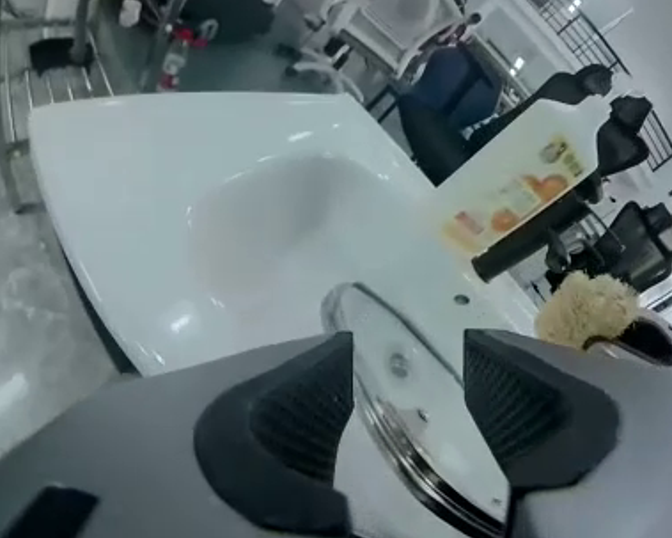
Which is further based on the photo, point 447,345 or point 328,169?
point 447,345

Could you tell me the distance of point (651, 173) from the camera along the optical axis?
2941 millimetres

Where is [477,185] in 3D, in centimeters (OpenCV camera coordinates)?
(15.5, -8.8, 25.6)

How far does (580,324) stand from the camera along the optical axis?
0.161 metres

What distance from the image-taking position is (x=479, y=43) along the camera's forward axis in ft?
11.715

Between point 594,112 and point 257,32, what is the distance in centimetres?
167.8

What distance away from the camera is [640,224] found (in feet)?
2.816

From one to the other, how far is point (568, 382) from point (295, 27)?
2.482m

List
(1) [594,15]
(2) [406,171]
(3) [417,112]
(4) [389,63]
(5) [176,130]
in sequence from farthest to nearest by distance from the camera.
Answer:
(1) [594,15], (4) [389,63], (3) [417,112], (2) [406,171], (5) [176,130]

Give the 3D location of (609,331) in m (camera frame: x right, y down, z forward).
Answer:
(0.200, 0.063, 0.143)

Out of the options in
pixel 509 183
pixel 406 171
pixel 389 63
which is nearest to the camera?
pixel 509 183

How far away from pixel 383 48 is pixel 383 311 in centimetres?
136.7

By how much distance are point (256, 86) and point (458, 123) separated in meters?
0.950

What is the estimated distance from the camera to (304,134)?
0.894ft

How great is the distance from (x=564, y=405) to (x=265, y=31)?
1829 millimetres

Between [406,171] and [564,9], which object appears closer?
[406,171]

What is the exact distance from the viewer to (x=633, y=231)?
2.911 ft

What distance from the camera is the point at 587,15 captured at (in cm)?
215.3

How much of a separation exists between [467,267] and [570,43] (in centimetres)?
654.6

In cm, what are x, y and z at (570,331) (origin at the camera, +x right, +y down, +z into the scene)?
(18.4, 6.3, 17.1)

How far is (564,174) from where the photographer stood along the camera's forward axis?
20.6 cm

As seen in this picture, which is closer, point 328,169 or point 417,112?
point 328,169

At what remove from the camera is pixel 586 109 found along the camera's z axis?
0.545ft
